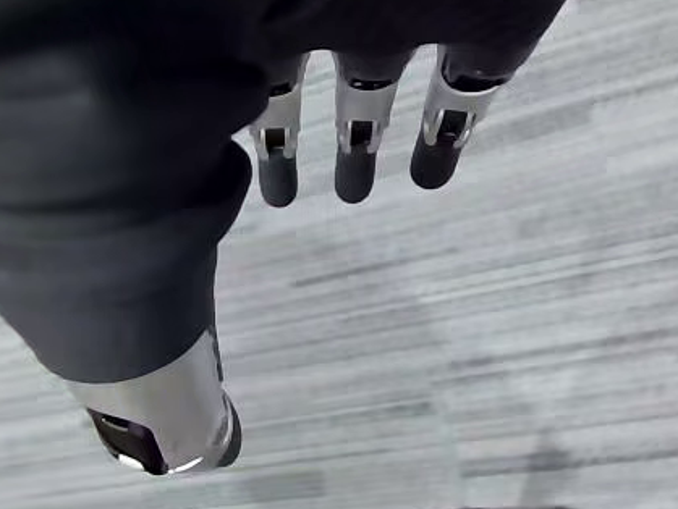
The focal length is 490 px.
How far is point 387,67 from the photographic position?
0.113 metres

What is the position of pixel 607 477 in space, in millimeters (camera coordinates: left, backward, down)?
(-257, -480, 216)

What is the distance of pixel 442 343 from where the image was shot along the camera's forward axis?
55.4 cm

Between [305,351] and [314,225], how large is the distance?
166 mm

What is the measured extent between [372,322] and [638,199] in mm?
314

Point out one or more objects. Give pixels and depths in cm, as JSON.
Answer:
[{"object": "floor", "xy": [618, 302], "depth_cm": 54.0}]

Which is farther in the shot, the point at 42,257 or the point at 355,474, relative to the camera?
the point at 355,474

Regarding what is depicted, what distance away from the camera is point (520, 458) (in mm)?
498

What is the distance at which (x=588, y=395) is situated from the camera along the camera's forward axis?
51.1 cm

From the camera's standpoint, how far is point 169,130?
2.07 inches

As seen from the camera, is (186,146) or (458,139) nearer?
(186,146)

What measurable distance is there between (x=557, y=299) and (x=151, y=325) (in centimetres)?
54.9

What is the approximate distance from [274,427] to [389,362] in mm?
154

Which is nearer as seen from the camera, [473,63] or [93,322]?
[93,322]

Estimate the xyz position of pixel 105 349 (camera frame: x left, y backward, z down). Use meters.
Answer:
(0.036, -0.070, 0.015)

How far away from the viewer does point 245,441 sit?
55.0 centimetres

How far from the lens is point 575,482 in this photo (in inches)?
19.00

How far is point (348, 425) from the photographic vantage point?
1.762 feet
